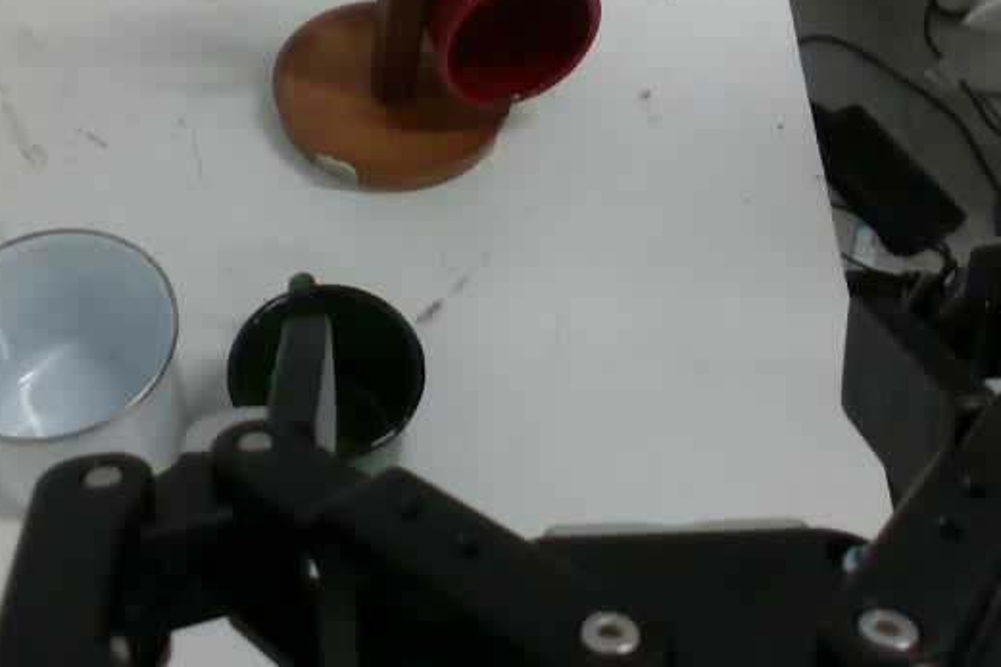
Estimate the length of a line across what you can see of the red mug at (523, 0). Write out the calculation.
Actual size ≈ 8.5 cm
Edges: (433, 0), (598, 0)
Size in the image = 598 − 433 = 165 px
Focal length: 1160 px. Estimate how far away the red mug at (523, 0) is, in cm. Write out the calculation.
Distance = focal length × actual size / size in the image = 1160 × 8.5 / 165 = 59.8 cm
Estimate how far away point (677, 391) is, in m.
0.579
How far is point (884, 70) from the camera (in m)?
1.912
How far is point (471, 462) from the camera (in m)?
0.546
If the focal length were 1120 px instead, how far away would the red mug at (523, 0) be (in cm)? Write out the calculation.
Distance = focal length × actual size / size in the image = 1120 × 8.5 / 165 = 57.7 cm
